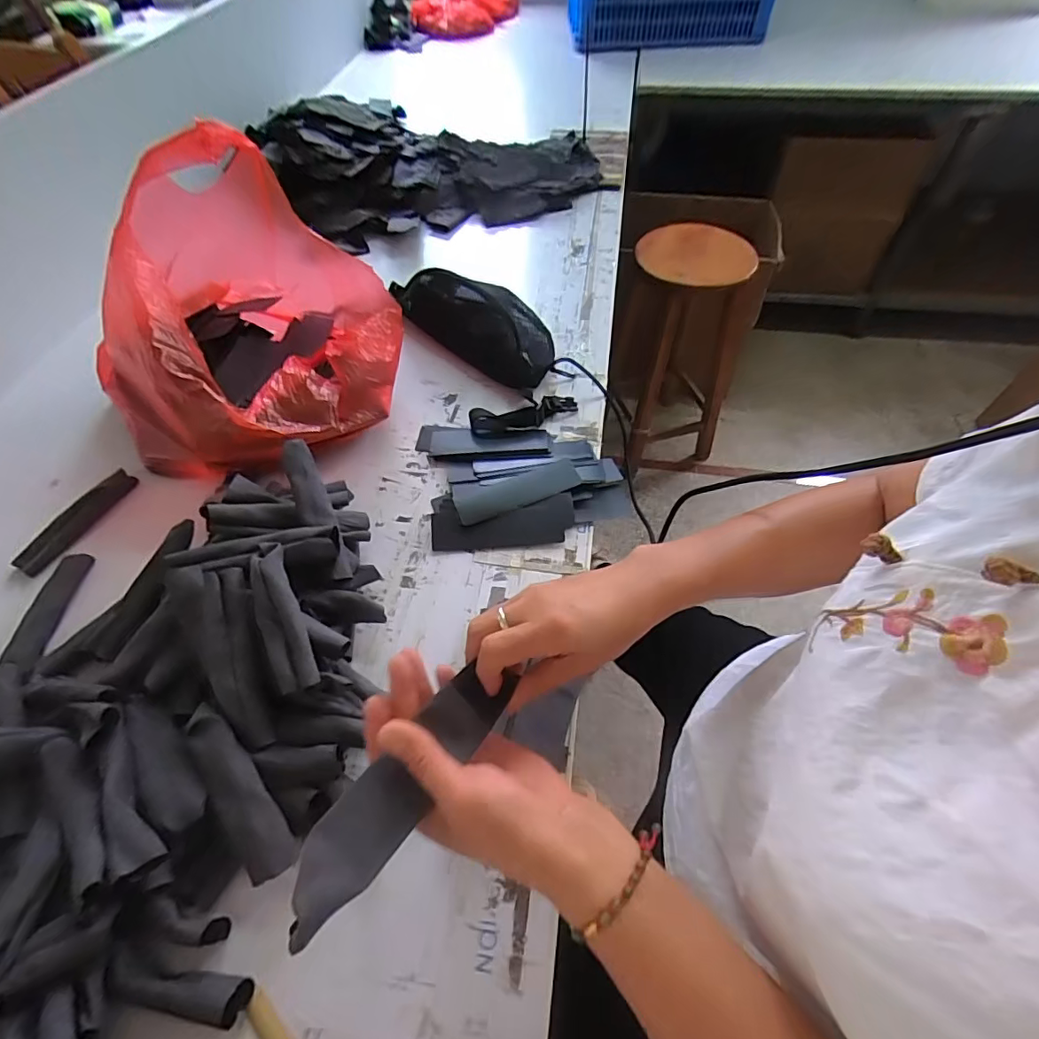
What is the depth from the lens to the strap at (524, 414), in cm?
68.3
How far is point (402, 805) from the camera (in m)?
0.30
